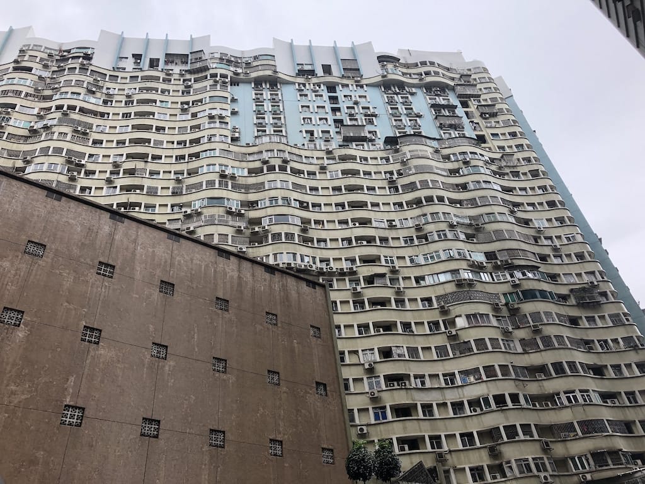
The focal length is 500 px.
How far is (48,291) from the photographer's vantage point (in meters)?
19.8

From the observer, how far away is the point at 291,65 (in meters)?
64.5

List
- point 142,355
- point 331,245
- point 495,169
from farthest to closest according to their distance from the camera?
point 495,169, point 331,245, point 142,355

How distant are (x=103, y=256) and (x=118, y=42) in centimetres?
5078

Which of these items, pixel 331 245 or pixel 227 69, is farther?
pixel 227 69

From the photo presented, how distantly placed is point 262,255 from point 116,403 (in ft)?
74.5

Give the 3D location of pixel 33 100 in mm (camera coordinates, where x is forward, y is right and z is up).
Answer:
(52250, -30112, 14744)

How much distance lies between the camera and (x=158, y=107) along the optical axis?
181 ft

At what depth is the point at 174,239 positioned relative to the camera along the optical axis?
25.6m

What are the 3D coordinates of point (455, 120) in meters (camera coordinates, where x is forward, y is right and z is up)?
(58.19, 15.47, 14.08)

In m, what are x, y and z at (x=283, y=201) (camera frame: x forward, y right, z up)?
(45.75, -3.54, 3.65)

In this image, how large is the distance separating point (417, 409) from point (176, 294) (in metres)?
19.3

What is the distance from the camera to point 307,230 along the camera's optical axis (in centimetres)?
4412

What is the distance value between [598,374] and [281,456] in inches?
1066

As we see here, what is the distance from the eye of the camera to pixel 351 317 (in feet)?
128

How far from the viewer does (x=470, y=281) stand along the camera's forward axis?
40031 mm

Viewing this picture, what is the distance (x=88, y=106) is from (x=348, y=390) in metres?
40.3

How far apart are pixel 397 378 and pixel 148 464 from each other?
21.5 m

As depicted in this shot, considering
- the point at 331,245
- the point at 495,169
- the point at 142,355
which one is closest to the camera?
the point at 142,355

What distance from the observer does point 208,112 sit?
5456cm

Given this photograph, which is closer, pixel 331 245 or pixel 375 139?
pixel 331 245

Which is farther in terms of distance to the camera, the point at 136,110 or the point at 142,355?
the point at 136,110

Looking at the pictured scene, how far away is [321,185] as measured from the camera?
49094mm
